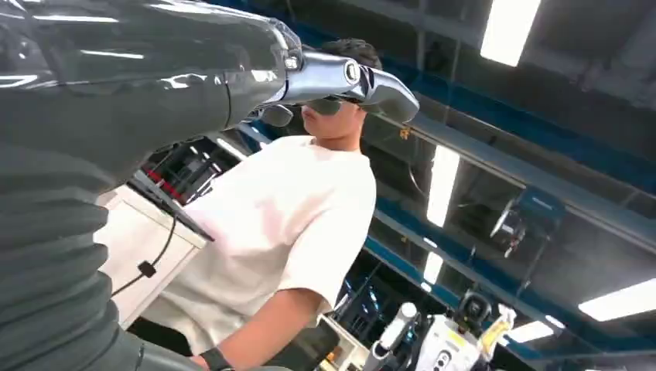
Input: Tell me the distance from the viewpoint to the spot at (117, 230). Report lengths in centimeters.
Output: 50.1 cm
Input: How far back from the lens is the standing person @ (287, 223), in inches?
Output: 29.5 in
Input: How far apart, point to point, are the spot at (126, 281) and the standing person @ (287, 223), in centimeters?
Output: 32.4 cm
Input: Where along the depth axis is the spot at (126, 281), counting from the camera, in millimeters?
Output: 545 mm
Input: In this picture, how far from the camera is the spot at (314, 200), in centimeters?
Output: 76.7 cm
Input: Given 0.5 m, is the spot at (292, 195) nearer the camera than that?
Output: no
